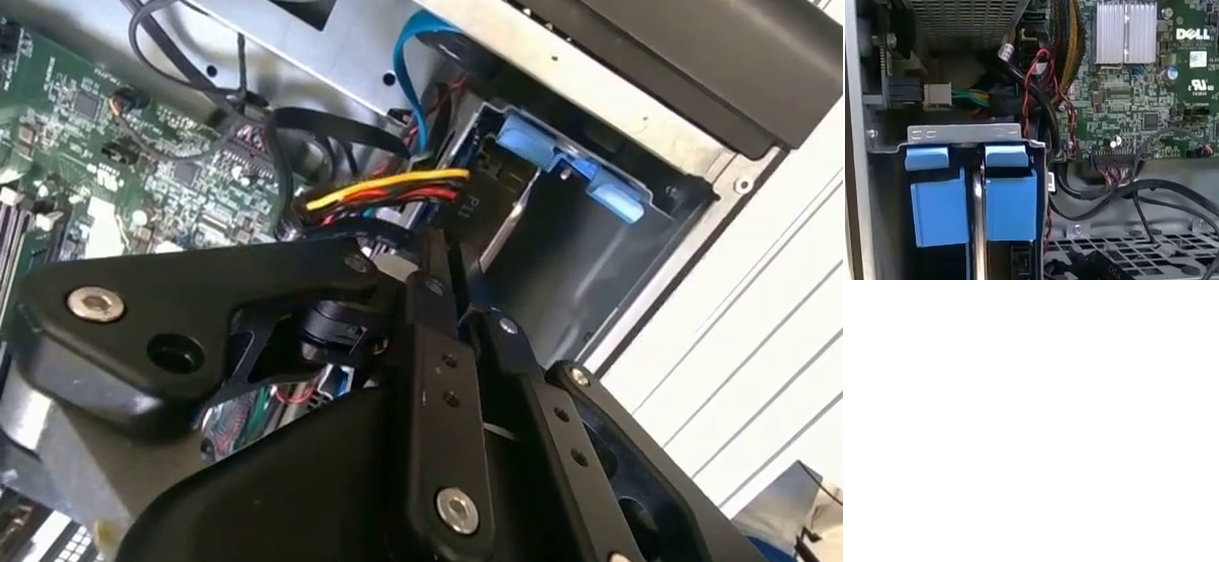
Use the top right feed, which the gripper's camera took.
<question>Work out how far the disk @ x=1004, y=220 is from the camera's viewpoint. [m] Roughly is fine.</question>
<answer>Along the camera's viewing axis, the disk @ x=1004, y=220 is 0.16 m out.</answer>
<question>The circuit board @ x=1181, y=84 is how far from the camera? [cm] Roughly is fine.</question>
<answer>The distance between the lens and the circuit board @ x=1181, y=84 is 32 cm.</answer>
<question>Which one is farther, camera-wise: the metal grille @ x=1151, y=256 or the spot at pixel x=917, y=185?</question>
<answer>Measured from the camera, the farther of the metal grille @ x=1151, y=256 and the spot at pixel x=917, y=185 is the metal grille @ x=1151, y=256.</answer>
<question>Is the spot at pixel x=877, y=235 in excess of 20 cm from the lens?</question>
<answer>No.</answer>
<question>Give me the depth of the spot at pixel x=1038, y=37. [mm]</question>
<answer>The camera sees the spot at pixel x=1038, y=37 at a depth of 287 mm.</answer>
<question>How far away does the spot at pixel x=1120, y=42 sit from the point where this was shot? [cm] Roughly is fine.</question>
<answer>The distance between the lens and the spot at pixel x=1120, y=42 is 30 cm.</answer>
